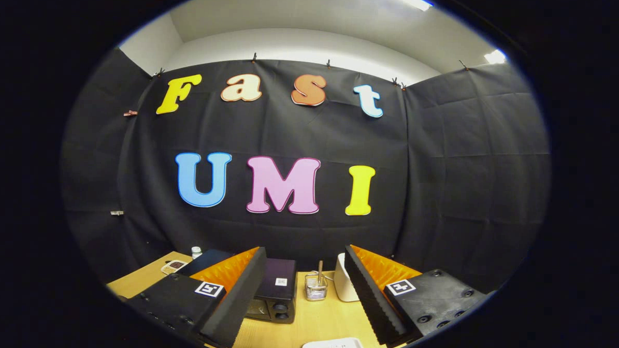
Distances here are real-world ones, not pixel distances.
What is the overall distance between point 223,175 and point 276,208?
0.331 meters

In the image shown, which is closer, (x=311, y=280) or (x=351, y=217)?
(x=311, y=280)

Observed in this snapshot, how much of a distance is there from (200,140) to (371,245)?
1.194 metres

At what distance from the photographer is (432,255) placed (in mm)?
727

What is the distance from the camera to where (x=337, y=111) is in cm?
89.8

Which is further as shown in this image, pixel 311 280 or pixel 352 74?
pixel 352 74

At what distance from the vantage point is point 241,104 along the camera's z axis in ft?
2.649

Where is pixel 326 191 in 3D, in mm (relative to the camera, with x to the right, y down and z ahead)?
(85, 105, 863)

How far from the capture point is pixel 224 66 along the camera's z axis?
786 mm

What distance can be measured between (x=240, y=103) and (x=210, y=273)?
949 mm

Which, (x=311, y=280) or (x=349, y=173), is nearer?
(x=311, y=280)

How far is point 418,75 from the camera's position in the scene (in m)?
1.075

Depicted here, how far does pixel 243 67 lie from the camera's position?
2.661 feet

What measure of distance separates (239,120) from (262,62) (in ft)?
1.641

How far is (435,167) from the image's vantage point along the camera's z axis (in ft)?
2.744

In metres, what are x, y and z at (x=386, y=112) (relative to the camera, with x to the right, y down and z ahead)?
(0.504, -0.462, 0.964)

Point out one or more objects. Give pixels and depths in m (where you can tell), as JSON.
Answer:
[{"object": "wooden table", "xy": [308, 325]}, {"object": "white bottle", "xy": [196, 252]}, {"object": "white plate", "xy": [342, 343]}, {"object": "small wire basket", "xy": [316, 287]}, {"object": "black toaster oven", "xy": [277, 292], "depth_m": 0.320}, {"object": "white appliance", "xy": [344, 284], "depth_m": 0.442}]

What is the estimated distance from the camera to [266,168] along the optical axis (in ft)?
2.682
